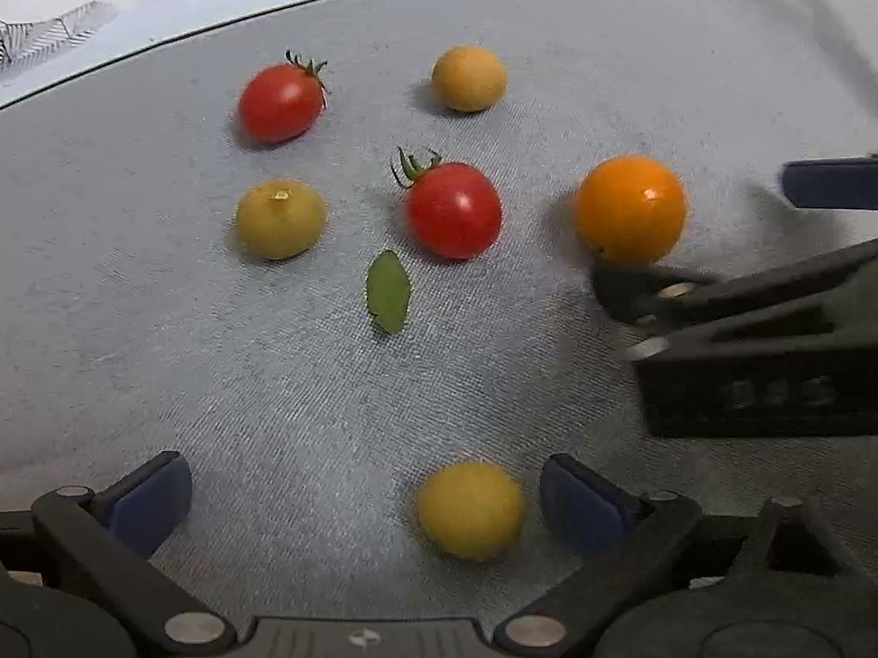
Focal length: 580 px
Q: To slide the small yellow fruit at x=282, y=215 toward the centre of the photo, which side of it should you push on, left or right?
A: left
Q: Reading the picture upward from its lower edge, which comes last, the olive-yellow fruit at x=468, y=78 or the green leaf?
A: the olive-yellow fruit
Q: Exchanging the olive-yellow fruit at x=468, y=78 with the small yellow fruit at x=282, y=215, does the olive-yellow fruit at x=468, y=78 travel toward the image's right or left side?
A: left
